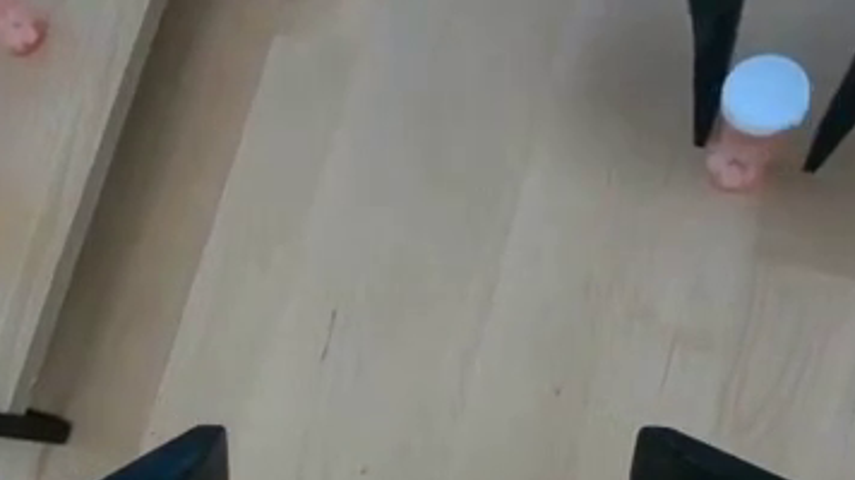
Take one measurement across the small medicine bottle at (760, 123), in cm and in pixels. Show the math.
Actual size ≈ 2.2 cm
Opposite edges: (720, 115), (788, 130)
Size in the image = √((788 − 720)² + (130 − 115)²) = 70 px
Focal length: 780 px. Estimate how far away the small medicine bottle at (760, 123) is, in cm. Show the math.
Distance from the camera = focal length × actual size ÷ size in the image = 780 × 2.2 ÷ 70 = 24.5 cm
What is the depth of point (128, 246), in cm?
38.7
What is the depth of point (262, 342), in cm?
35.6
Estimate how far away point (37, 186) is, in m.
0.355
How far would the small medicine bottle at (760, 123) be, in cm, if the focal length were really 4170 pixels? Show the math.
Distance from the camera = focal length × actual size ÷ size in the image = 4170 × 2.2 ÷ 70 = 131.1 cm
